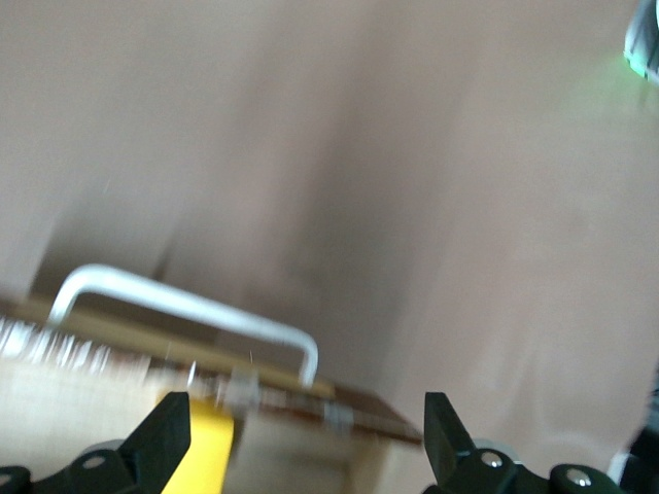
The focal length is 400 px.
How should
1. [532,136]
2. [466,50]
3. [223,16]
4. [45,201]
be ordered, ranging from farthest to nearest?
1. [532,136]
2. [466,50]
3. [223,16]
4. [45,201]

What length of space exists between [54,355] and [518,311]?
50.8 centimetres

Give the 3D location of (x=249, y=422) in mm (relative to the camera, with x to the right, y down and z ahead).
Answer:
(-69, 142, 330)

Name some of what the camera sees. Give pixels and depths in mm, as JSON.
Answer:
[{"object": "yellow block", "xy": [205, 452], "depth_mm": 276}]

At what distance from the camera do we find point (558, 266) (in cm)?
54.7

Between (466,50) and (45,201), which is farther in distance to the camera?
(466,50)

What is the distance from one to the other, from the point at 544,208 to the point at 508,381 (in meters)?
0.24

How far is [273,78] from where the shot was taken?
1.352ft

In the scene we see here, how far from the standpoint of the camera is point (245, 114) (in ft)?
1.33

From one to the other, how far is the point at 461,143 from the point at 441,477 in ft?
1.44

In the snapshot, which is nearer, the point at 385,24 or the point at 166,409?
the point at 166,409

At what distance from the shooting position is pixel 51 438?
30.5 centimetres

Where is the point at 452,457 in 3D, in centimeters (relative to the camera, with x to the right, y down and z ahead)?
(3.4, 5.9, 11.3)

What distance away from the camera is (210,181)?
1.308 feet

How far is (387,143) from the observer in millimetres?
457

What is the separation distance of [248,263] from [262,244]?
0.03 meters

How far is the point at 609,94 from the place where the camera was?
1.831ft

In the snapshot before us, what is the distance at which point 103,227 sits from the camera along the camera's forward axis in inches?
14.62
